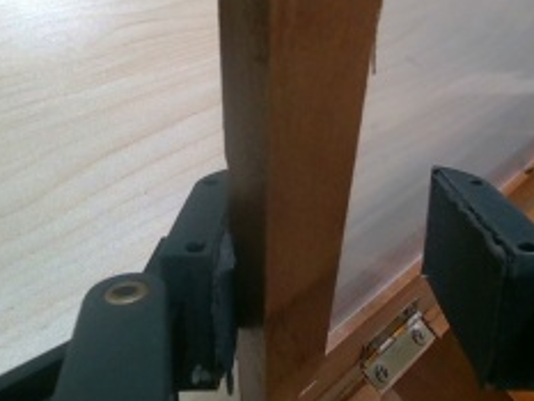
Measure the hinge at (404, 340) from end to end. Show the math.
Physical span ≈ 2.1 cm
Edge pixels: (366, 379), (426, 319)
Span in the image = √((426 - 366)² + (379 - 319)²) = 85 px
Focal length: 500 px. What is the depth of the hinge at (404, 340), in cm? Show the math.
Depth = focal length × physical span / span in the image = 500 × 2.1 / 85 = 12.4 cm
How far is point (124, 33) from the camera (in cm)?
22.5
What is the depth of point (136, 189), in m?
0.187
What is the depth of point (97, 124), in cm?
19.5
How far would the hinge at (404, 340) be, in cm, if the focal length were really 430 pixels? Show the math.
Depth = focal length × physical span / span in the image = 430 × 2.1 / 85 = 10.6 cm
